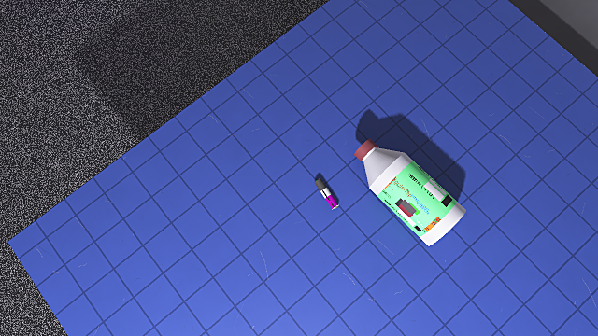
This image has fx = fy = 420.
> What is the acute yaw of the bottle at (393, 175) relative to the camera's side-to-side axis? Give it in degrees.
47°
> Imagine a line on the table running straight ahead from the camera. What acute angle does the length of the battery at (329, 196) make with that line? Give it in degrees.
28°
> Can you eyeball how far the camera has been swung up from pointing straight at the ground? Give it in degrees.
16°
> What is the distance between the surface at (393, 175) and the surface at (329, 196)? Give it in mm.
94 millimeters
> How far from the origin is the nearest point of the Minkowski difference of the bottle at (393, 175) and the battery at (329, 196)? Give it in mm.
47 millimeters
